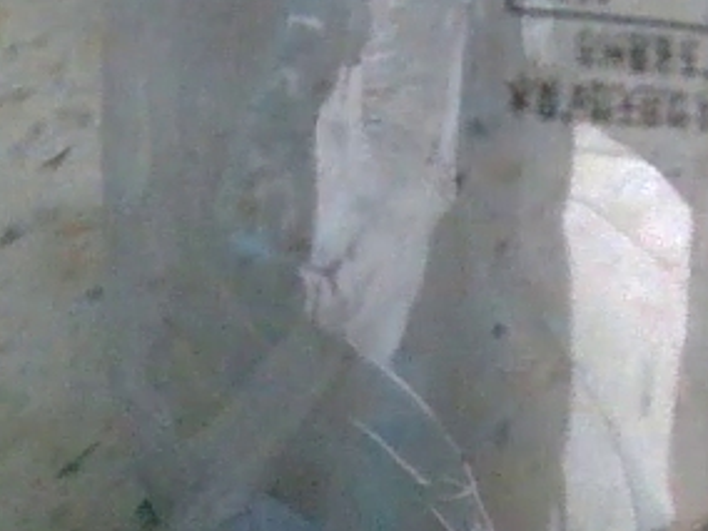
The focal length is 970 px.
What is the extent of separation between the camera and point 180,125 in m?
0.10

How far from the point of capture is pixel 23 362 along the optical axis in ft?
0.33

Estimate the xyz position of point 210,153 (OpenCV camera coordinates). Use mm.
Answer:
(-14, -11, 100)

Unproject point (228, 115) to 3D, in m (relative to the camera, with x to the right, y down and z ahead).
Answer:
(-0.013, -0.015, 0.100)

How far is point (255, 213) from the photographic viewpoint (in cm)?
9.8

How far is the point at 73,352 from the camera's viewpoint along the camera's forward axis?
0.10 meters

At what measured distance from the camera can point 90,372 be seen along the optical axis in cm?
10.2

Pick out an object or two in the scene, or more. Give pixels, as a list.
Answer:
- crumpled clear bottle (464, 302)

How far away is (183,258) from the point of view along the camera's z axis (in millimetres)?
100

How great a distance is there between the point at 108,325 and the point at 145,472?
1.6 centimetres

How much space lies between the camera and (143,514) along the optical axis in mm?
103

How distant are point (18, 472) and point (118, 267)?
0.076 feet

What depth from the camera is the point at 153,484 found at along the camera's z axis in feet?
0.34
